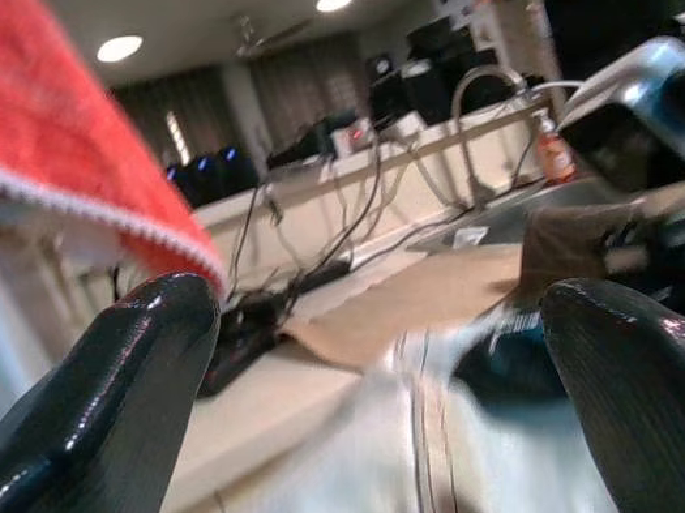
Estimate the camera's range to the point at (671, 373). Measure in mm. Answer in a sentence.
The point at (671, 373) sits 67 mm from the camera.
In the actual world, the point at (101, 334) is how far from the point at (677, 325)? Measure in mm. Answer in a sentence.
The estimated distance from the point at (677, 325) to the point at (101, 334) is 78 mm.
which one closer to camera, the point at (272, 295) or the point at (101, 334)? Answer in a sentence.
Of the point at (272, 295) and the point at (101, 334), the camera is closer to the point at (101, 334).
How far does the camera sit from the point at (612, 317)? Measure in mm. Answer in a sentence.
From the look of it, the point at (612, 317) is 81 mm from the camera.
i need the depth for the point at (131, 427)
Measure in mm. Answer in a sentence.
The point at (131, 427) is at a depth of 66 mm.
Please compute the straight-line distance between the point at (131, 427) and the point at (159, 380). Measure in mm. Answer in a sentence.
The distance from the point at (131, 427) to the point at (159, 380) is 9 mm.
In the actual world, the point at (612, 317) is how far from the point at (272, 295)? Measure in mm. Answer in a sentence.
The point at (272, 295) lies at a distance from the point at (612, 317) of about 669 mm.
